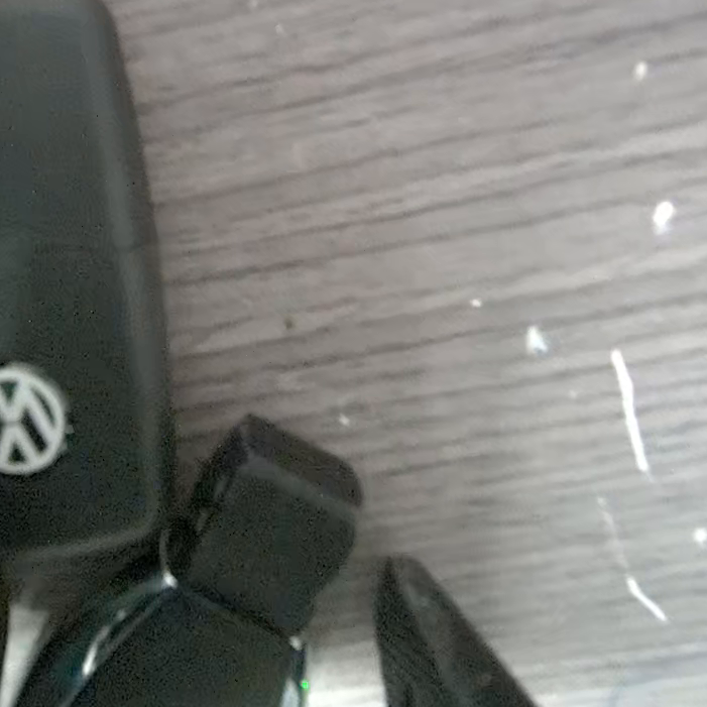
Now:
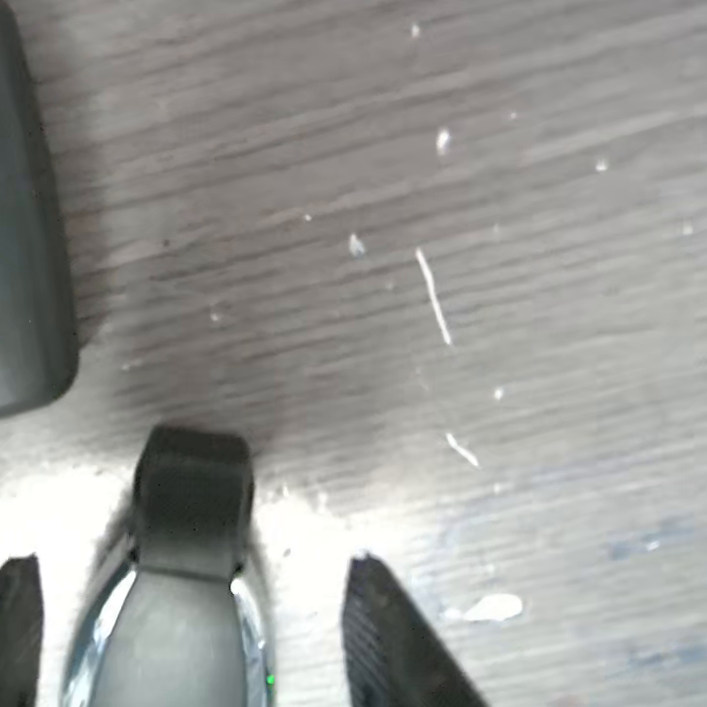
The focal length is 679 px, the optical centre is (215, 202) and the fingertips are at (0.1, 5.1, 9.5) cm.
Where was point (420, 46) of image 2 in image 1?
[645, 91]
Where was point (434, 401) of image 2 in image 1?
[617, 540]
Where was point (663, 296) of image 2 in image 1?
out of view
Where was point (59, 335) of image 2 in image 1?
[155, 447]
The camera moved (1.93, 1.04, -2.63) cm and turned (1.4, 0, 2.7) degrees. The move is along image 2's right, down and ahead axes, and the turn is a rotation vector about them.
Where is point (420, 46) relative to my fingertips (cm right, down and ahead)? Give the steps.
Match in image 1: (645, 91)
Lens distortion: small
With the camera's turn undone = (645, 91) rotated by (-1.4, 0, -2.7) degrees = (638, 88)
Shift in x = 638 - 420 = 218 px
Pixels from centre = 638 - 215 = 423 px
Depth = (focal length × move right - pixels from centre × move ahead) / shift = (679 × 1.93 - 423 × (-2.63)) / 218 = (1310.47 - (-1112.49)) / 218 = 2422.96 / 218 = 11.1 cm
Right of the camera ≈ 3.4 cm
Down from the camera ≈ -2.4 cm
From the fingertips = (right, down, depth) - fingertips = (3.4, -2.4, 11.1) - (0.1, 5.1, 9.5) = (3.3, -7.5, 1.6) cm
Would closing now pinch that exact spot? no
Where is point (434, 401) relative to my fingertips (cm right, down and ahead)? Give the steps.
Match in image 1: (617, 540)
Lens distortion: small
With the camera's turn undone = (617, 540) rotated by (-1.4, 0, -2.7) degrees = (638, 541)
Shift in x = 638 - 434 = 204 px
Pixels from centre = 638 - 215 = 423 px
Depth = (focal length × move right - pixels from centre × move ahead) / shift = (679 × 1.93 - 423 × (-2.63)) / 204 = (1310.47 - (-1112.49)) / 204 = 2422.96 / 204 = 11.9 cm
Right of the camera ≈ 3.8 cm
Down from the camera ≈ 3.3 cm
From the fingertips = (right, down, depth) - fingertips = (3.8, 3.3, 11.9) - (0.1, 5.1, 9.5) = (3.7, -1.8, 2.4) cm
Would closing now pinch that exact spot? no
